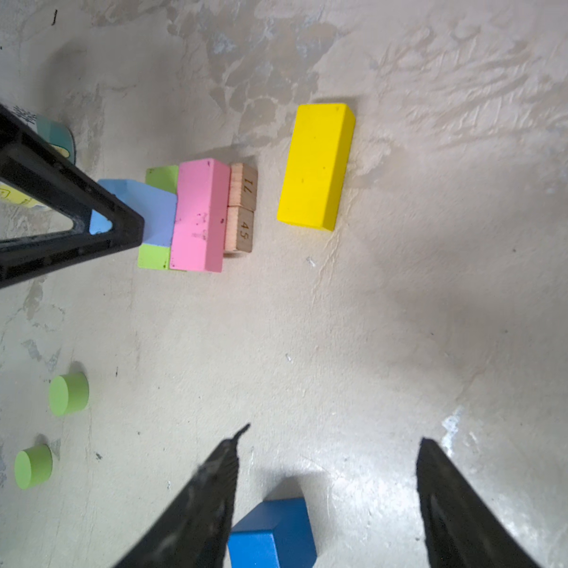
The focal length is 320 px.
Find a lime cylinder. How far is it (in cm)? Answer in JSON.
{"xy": [69, 389], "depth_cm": 25.6}
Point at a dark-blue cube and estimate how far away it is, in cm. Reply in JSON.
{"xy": [271, 539], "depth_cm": 14.9}
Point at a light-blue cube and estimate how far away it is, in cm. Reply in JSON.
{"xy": [148, 199], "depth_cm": 17.8}
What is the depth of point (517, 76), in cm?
14.3
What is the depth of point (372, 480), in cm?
16.0
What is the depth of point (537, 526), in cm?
12.9
